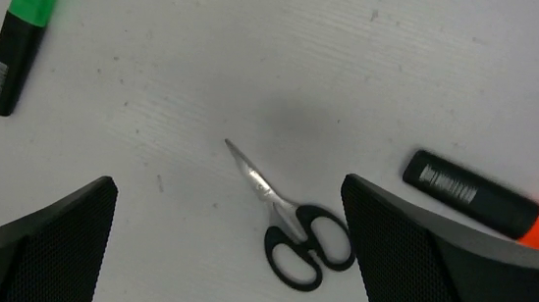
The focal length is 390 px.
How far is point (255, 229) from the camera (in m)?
0.268
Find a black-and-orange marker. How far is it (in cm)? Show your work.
Position in the image: (492, 204)
Edge pixels: (468, 215), (487, 179)
Size in pixels = √((487 − 468)² + (215 − 179)²) = 41 px
Physical size ≈ 2.4 cm
Depth = focal length × physical size / size in pixels = 390 × 2.4 / 41 = 22.8 cm
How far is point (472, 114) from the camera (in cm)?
23.4
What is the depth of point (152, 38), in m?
0.260
